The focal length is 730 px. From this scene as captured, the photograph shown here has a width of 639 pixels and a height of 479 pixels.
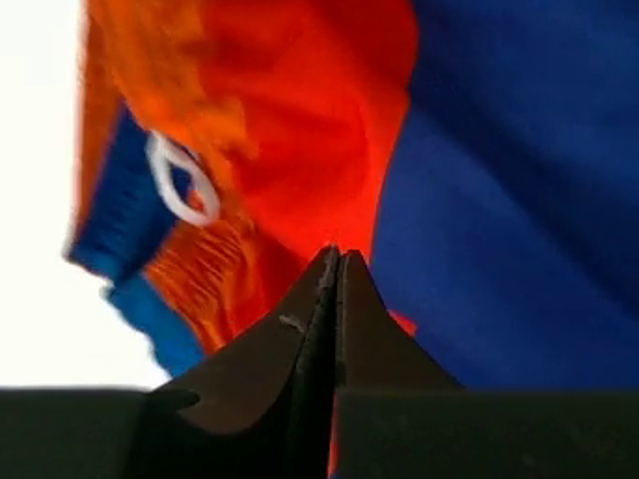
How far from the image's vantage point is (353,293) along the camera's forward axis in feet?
0.386

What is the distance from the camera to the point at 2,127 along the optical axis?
40.3 centimetres

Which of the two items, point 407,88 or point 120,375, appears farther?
point 120,375

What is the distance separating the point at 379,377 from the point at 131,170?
0.700ft

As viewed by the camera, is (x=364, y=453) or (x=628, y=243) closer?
(x=364, y=453)

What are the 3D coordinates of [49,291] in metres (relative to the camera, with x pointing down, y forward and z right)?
(0.029, 0.427, -0.152)

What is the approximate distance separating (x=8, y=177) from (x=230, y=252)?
20.2cm

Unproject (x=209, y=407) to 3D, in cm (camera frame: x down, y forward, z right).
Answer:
(1.6, 7.5, -1.1)

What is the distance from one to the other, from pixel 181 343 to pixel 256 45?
12.3 centimetres

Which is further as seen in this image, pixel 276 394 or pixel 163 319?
pixel 163 319

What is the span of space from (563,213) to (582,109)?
2.7cm

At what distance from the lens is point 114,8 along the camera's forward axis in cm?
22.8

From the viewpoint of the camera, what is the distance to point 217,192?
0.268 metres

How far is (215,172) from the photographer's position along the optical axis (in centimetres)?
25.6

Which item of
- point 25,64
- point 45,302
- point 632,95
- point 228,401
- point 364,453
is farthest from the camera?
point 45,302

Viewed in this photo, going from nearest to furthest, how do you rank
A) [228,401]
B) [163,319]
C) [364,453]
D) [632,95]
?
1. [364,453]
2. [228,401]
3. [632,95]
4. [163,319]

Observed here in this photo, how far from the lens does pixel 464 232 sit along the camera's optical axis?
0.620 ft

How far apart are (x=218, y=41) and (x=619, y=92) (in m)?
0.113

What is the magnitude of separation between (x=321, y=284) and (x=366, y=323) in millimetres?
21

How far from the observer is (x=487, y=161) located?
18.6cm

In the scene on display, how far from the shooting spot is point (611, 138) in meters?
0.169

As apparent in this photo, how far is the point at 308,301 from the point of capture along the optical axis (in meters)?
0.113

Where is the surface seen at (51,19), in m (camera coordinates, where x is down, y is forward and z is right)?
(-0.106, 0.350, -0.129)
